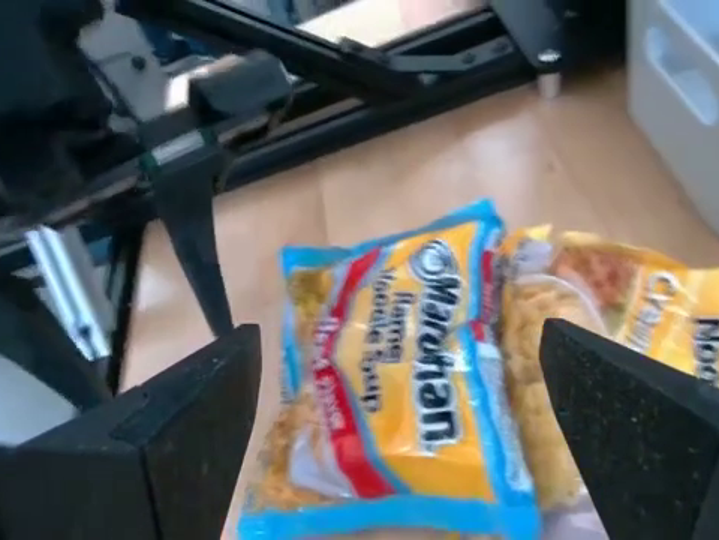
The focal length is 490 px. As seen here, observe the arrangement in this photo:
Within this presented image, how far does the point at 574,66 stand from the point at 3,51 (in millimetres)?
300

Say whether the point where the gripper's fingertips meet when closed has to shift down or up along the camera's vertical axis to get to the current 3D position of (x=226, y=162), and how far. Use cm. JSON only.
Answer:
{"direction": "up", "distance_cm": 5.7}

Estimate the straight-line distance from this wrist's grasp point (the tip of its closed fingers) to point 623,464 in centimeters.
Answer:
4.7

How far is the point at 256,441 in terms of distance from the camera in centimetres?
23.3

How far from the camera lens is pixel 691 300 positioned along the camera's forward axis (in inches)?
6.58

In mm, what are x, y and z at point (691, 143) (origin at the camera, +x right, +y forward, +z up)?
(143, 211, 55)

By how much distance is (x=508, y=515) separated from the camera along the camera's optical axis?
0.497ft

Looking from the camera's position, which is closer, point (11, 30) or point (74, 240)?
point (11, 30)

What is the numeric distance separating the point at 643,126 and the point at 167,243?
0.298 meters

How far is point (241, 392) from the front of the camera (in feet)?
0.299

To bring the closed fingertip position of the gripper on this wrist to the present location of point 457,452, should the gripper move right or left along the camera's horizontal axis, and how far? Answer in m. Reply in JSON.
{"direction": "right", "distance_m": 0.023}

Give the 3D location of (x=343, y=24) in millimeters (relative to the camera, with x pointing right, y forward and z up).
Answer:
(-13, 396, 199)

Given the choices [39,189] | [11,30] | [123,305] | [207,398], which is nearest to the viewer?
[207,398]

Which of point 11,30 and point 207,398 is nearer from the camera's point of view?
point 207,398

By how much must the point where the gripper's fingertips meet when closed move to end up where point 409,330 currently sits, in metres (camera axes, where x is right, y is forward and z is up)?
(0.010, 0.082, -0.005)

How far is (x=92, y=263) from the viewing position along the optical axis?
0.315 metres

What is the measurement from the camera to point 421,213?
280 mm

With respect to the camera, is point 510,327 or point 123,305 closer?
point 510,327

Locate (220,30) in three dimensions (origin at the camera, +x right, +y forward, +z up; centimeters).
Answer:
(-7.5, 26.2, 12.9)

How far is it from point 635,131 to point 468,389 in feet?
0.612

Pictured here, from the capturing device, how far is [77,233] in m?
0.307

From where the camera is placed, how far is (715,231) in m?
0.220

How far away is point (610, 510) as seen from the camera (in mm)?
87

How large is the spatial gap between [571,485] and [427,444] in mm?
50

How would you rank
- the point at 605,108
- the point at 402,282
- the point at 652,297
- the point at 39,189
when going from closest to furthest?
the point at 39,189, the point at 652,297, the point at 402,282, the point at 605,108

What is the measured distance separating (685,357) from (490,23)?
9.77 inches

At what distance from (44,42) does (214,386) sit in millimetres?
97
